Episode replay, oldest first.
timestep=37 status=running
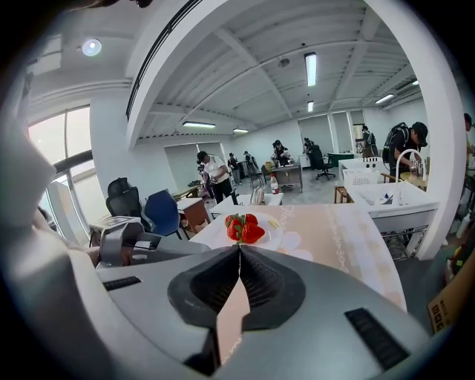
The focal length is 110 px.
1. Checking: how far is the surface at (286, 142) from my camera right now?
4.70 metres
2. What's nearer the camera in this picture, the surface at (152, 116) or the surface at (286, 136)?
The surface at (152, 116)
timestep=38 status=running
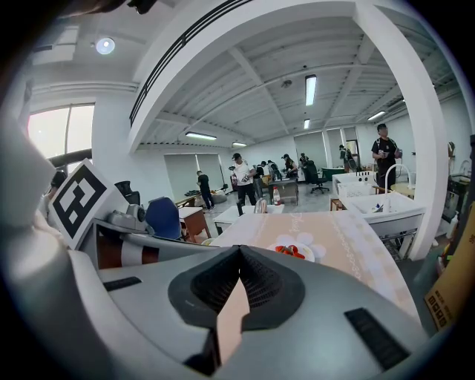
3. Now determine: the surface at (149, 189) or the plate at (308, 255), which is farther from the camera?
The surface at (149, 189)
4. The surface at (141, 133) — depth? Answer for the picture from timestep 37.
2.53 metres
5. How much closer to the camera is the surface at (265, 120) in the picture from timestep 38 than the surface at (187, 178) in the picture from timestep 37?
0.77 metres
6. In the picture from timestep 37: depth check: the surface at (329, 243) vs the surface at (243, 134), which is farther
The surface at (243, 134)
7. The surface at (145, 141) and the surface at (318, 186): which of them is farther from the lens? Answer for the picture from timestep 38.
The surface at (318, 186)
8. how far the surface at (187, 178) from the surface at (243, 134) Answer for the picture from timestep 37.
3.24 metres
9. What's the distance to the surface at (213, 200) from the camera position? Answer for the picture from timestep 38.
4.14 metres
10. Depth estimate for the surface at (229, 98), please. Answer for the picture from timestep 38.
2.07 metres
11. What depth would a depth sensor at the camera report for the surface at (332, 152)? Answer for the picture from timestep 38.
4.17 metres
